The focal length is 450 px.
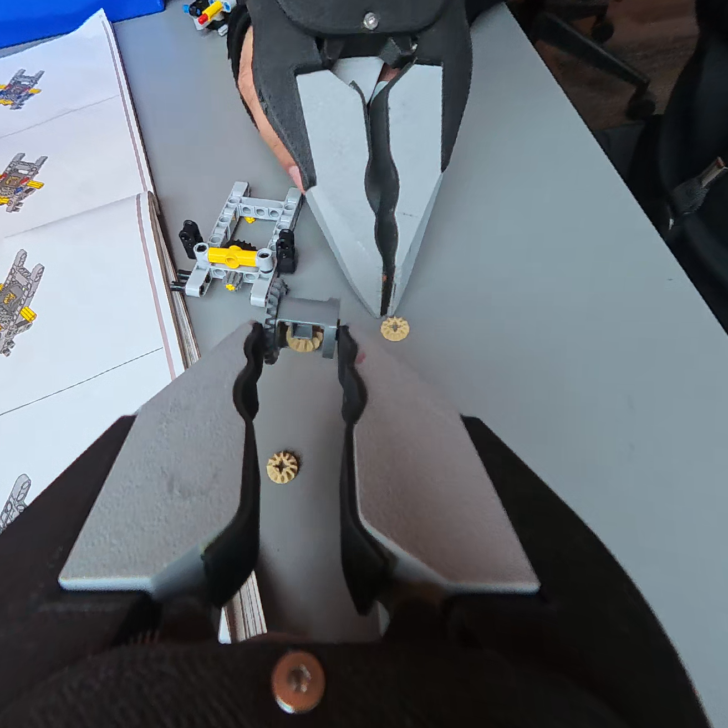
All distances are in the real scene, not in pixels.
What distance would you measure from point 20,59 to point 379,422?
0.49 meters

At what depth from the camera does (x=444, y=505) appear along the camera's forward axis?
0.254 feet

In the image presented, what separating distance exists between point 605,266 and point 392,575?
20.5 centimetres

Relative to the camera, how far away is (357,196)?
0.19m

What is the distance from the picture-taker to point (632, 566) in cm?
16.3

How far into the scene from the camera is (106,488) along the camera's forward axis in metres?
0.07

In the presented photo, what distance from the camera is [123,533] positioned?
0.213ft

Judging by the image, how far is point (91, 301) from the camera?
21.2cm

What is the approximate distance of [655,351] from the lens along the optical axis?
204 millimetres

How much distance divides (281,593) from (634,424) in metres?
0.15

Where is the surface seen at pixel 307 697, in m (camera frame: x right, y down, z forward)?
(-0.007, 0.039, 0.051)

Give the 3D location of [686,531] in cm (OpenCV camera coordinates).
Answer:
(10.7, 5.7, 16.9)

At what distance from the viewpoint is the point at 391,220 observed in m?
0.20

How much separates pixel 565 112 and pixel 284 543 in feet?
0.94

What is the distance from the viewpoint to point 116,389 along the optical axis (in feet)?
0.63

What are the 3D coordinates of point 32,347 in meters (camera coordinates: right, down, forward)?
(-0.168, -0.008, 0.203)
